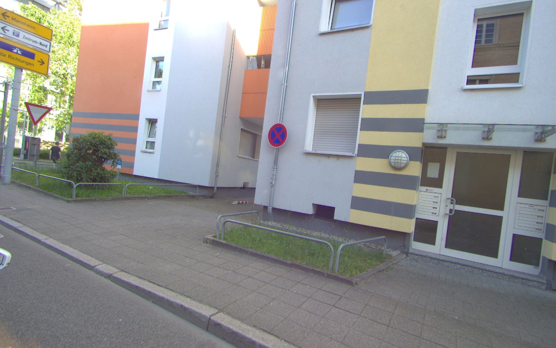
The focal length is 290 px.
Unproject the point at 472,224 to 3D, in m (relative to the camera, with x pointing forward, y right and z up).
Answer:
(5.54, 3.75, -0.79)

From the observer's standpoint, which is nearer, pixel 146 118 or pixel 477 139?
pixel 477 139

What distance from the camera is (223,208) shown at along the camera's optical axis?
10.1 metres

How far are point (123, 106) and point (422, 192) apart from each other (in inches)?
554

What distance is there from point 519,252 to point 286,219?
4.69 meters

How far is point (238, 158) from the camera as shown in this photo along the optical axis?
13.6m

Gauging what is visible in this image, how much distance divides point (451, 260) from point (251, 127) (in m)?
10.8

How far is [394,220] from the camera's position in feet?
19.2

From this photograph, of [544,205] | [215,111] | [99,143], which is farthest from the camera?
[215,111]

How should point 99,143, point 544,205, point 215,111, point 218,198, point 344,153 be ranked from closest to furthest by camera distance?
point 544,205
point 344,153
point 99,143
point 215,111
point 218,198

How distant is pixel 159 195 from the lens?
10.4 m

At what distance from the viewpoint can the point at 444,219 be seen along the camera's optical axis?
228 inches

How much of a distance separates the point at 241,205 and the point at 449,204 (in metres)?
7.54

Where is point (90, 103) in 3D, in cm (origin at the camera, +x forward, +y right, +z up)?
(1534, -1012, 401)

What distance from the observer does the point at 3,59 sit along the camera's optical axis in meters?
8.99

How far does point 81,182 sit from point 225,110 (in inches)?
227

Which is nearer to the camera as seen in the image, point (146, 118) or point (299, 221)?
point (299, 221)

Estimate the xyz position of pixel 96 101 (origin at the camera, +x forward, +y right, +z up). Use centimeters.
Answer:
(1515, -971, 407)

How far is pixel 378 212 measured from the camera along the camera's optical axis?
6021mm

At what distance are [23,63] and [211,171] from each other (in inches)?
276

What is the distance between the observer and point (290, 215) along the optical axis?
717cm

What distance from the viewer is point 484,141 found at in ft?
17.1

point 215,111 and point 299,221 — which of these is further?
point 215,111
